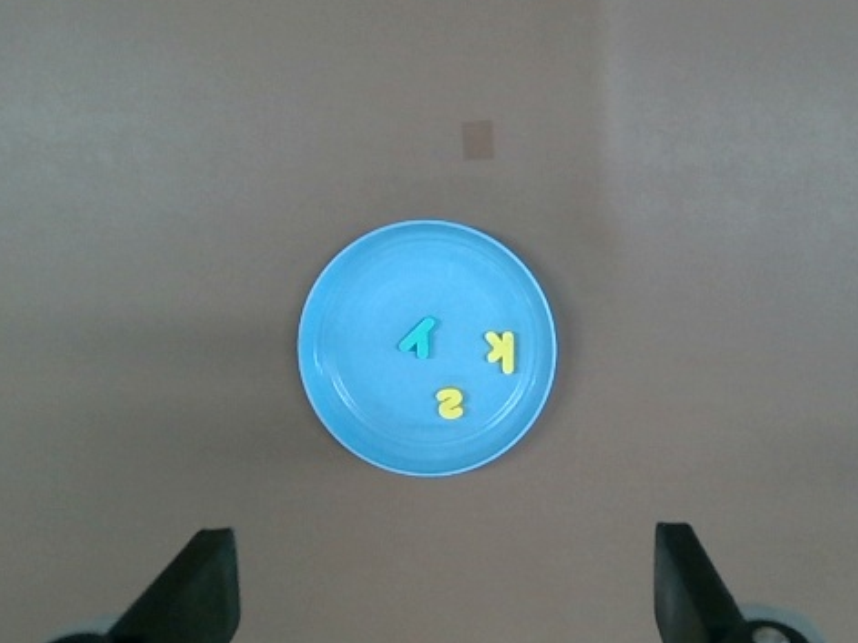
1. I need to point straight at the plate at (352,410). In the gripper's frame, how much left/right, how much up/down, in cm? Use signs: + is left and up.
(10.2, -8.2)
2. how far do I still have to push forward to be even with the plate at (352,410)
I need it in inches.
15.3
